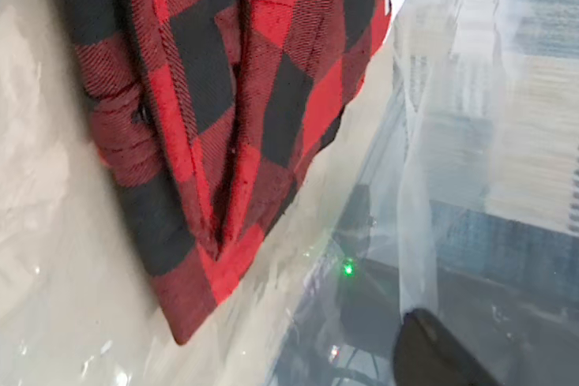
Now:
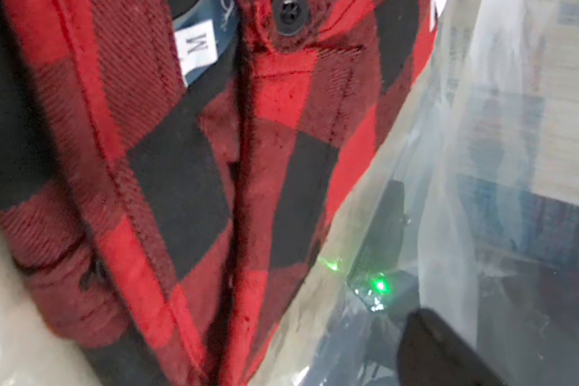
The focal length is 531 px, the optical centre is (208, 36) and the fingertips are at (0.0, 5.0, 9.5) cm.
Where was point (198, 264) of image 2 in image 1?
[212, 127]
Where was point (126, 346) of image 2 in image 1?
[157, 186]
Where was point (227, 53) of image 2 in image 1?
out of view
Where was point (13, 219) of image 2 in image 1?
[93, 53]
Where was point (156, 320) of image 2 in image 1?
[182, 156]
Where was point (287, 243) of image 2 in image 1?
[274, 143]
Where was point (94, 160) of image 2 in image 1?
[151, 12]
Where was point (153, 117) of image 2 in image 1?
[186, 0]
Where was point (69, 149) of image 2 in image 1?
out of view
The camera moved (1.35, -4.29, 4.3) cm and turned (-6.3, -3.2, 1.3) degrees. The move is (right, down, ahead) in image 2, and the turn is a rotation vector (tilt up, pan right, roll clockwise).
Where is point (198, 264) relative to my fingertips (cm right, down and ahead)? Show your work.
Match in image 1: (212, 127)
Lens distortion: small
Without the rotation = (212, 127) rotated by (6.3, 3.2, -1.3) degrees = (243, 67)
Parallax in y = 67 - 264 = -197 px
Pixels from centre = 67 - 36 = 31 px
Depth = (focal length * move down - pixels from centre * move ahead) / parallax = (531 * (-4.29) - 31 * 4.3) / (-197) = (-2277.99 - 133.3) / (-197) = -2411.29 / (-197) = 12.2 cm
Right of the camera ≈ -0.2 cm
Down from the camera ≈ 4.9 cm
Offset = (right, down, depth) - fingertips = (-0.2, 4.9, 12.2) - (0.0, 5.0, 9.5) = (-0.2, -0.1, 2.7) cm
Between the fingers? no
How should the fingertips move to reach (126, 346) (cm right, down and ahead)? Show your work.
Match in image 1: (157, 186)
Lens distortion: small
Without the rotation = (157, 186) rotated by (6.3, 3.2, -1.3) degrees = (190, 125)
Parallax in y = 125 - 346 = -221 px
Pixels from centre = 125 - 36 = 89 px
Depth = (focal length * move down - pixels from centre * move ahead) / parallax = (531 * (-4.29) - 89 * 4.3) / (-221) = (-2277.99 - 382.7) / (-221) = -2660.69 / (-221) = 12.0 cm
Right of the camera ≈ -1.8 cm
Down from the camera ≈ 6.6 cm
Offset = (right, down, depth) - fingertips = (-1.8, 6.6, 12.0) - (0.0, 5.0, 9.5) = (-1.8, 1.6, 2.5) cm
Between the fingers? no
